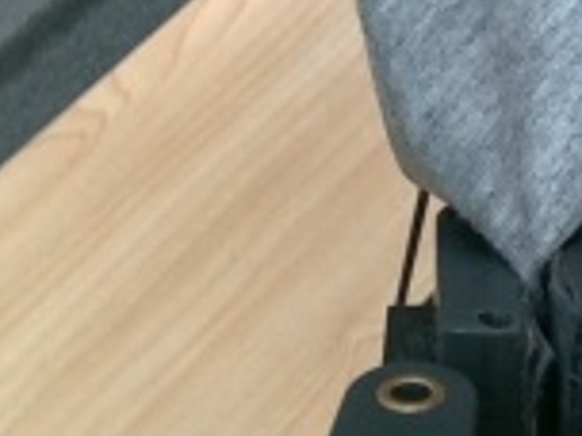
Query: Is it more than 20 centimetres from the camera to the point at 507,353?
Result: no
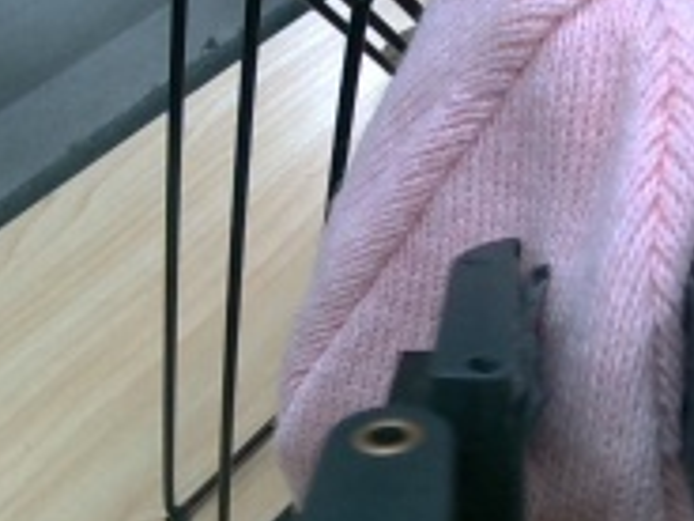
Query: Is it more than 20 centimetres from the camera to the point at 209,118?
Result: yes
